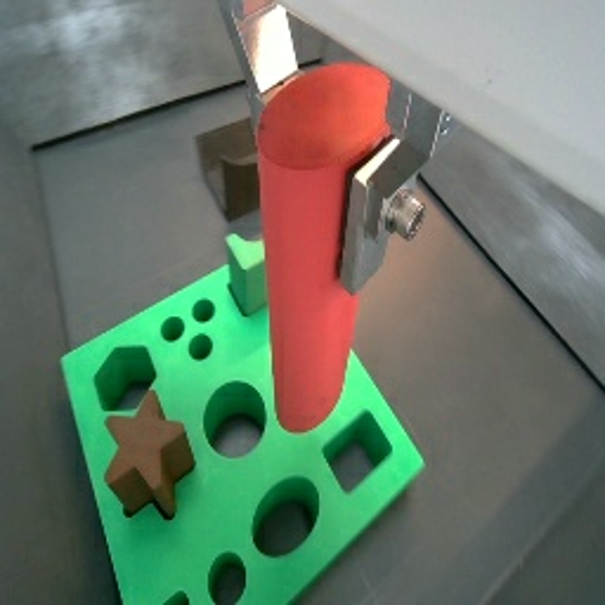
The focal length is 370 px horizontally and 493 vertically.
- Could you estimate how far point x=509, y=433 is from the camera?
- 14.8 inches
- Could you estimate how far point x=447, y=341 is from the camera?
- 16.7 inches
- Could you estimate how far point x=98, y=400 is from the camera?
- 12.2 inches
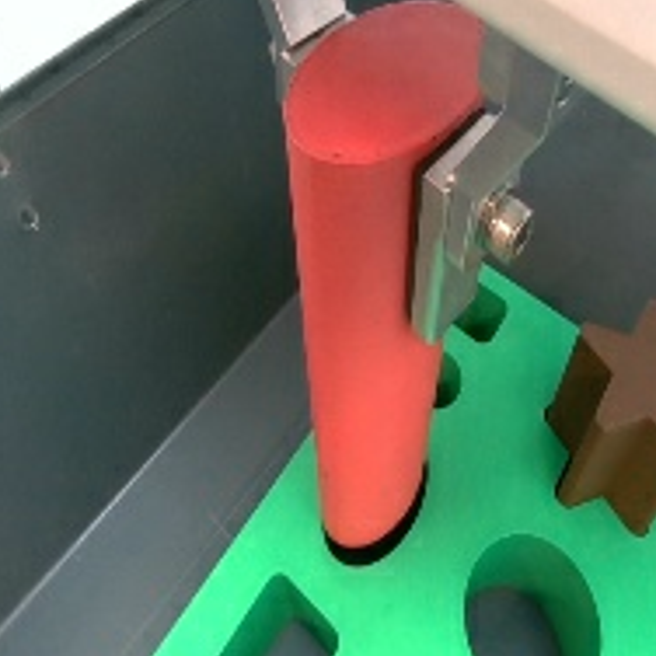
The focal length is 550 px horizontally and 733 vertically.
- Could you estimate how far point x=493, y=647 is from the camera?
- 9.6 inches
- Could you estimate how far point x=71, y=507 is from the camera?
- 11.0 inches
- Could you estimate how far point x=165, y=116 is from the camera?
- 10.4 inches
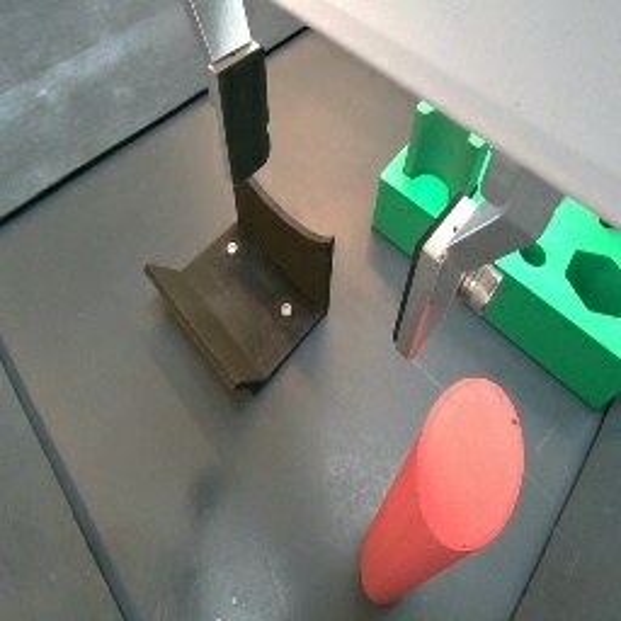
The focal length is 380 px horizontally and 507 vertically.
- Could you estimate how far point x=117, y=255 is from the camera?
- 14.6 inches
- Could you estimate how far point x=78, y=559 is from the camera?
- 9.5 inches
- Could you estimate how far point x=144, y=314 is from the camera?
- 13.5 inches
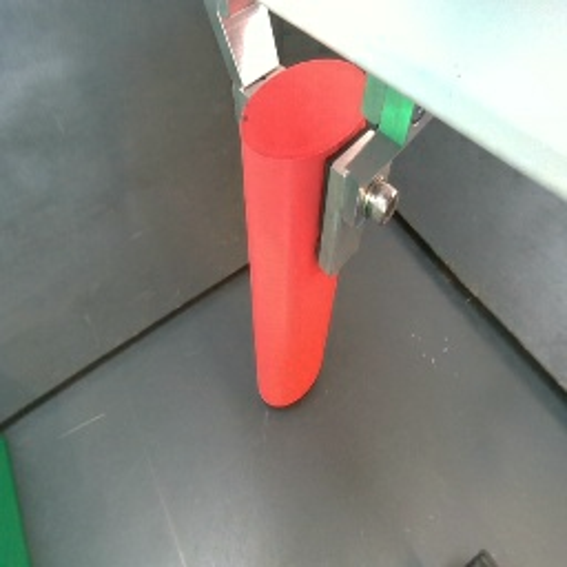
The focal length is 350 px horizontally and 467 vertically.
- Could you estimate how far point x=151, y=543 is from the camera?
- 8.0 inches
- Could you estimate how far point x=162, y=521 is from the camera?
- 8.2 inches
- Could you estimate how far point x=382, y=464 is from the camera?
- 8.7 inches
